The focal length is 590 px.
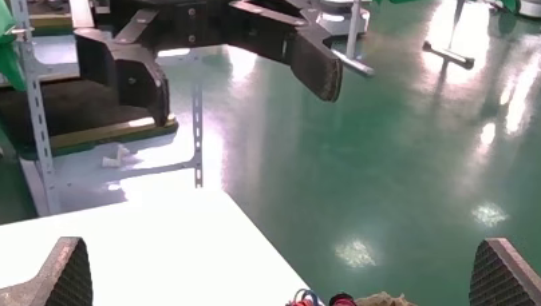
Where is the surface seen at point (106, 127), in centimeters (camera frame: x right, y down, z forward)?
(-53.3, -8.0, 189.0)

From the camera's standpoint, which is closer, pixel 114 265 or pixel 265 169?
pixel 114 265

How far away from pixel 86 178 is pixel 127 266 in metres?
0.867

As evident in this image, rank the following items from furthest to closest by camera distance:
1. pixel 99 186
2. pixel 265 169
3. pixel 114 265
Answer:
pixel 265 169
pixel 99 186
pixel 114 265

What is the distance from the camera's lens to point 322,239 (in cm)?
214.0

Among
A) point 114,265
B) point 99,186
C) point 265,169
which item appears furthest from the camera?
point 265,169

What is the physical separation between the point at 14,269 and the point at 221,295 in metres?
0.346

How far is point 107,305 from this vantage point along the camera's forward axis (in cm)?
85.3

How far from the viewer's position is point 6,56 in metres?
1.435

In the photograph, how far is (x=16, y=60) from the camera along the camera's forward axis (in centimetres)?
145.2

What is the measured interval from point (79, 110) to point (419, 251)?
129.2 centimetres

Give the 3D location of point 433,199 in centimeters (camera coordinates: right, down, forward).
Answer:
(66.3, 19.7, 242.4)

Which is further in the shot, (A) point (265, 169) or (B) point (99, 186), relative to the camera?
(A) point (265, 169)

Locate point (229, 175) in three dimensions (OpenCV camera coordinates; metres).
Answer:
(-0.180, 0.103, 2.528)

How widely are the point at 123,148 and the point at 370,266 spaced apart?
924 millimetres

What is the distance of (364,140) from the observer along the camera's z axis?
9.446 feet

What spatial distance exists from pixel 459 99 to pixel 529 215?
117.4cm

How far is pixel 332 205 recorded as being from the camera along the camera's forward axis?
2.357 meters

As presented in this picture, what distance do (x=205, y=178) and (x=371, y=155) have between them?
79.4cm

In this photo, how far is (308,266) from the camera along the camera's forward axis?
1993mm

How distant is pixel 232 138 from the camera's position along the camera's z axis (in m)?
2.880

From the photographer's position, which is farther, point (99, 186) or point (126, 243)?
point (99, 186)

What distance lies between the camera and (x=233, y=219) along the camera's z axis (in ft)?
3.514
